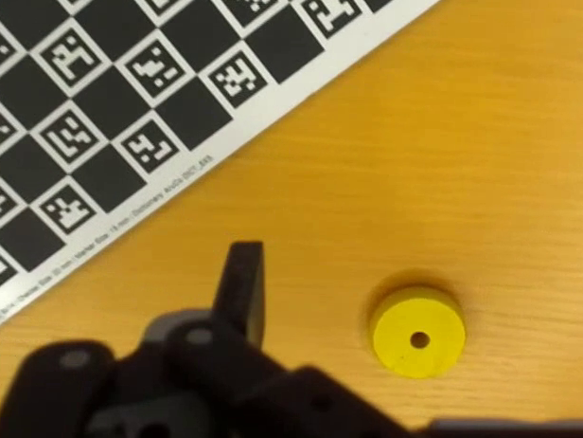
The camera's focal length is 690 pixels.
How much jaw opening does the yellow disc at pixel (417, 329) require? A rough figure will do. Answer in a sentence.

The width of the yellow disc at pixel (417, 329) is 4 cm.

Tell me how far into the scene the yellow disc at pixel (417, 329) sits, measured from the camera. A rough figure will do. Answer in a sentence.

Relative to the camera, the yellow disc at pixel (417, 329) sits at a depth of 26 cm.

